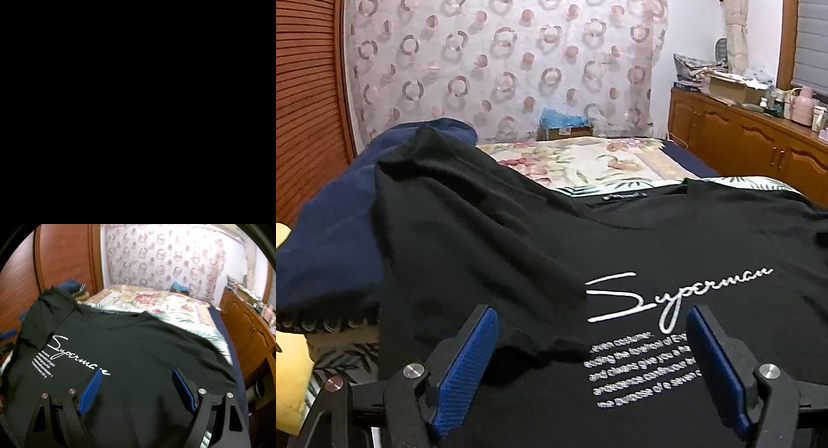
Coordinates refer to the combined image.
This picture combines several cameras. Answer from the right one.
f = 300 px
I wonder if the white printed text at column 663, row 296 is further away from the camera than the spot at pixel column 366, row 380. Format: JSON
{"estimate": true}

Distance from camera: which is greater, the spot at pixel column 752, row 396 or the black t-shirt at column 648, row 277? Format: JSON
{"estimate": "black t-shirt at column 648, row 277"}

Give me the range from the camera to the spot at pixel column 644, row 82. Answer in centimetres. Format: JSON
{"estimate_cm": 200.2}

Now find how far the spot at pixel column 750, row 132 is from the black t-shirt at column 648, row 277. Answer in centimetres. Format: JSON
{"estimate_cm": 164.3}

